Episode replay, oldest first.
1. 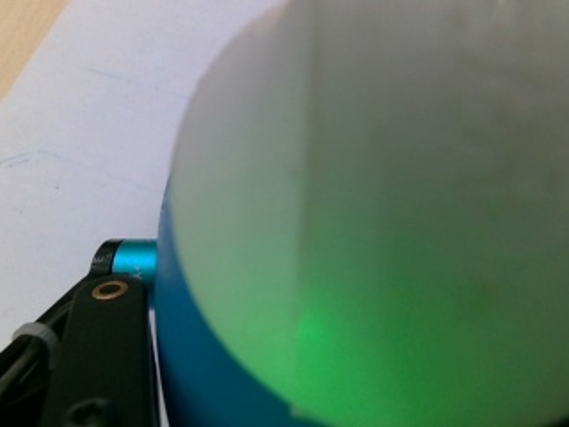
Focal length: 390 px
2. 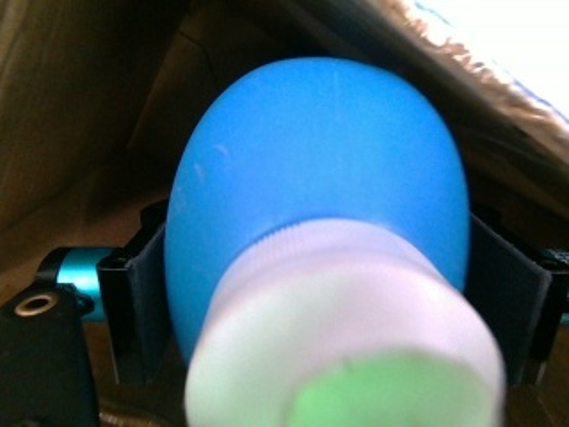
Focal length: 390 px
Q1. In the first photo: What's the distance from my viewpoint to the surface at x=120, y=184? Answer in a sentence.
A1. The depth at the surface at x=120, y=184 is 0.258 metres.

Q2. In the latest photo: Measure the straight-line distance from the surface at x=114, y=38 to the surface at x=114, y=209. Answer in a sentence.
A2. Between the surface at x=114, y=38 and the surface at x=114, y=209, the distance is 0.063 metres.

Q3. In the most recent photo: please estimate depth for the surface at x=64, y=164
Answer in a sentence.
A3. From the look of it, the surface at x=64, y=164 is 0.129 metres from the camera.

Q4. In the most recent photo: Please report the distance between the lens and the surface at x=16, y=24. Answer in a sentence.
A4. The camera sees the surface at x=16, y=24 at a depth of 0.066 metres.

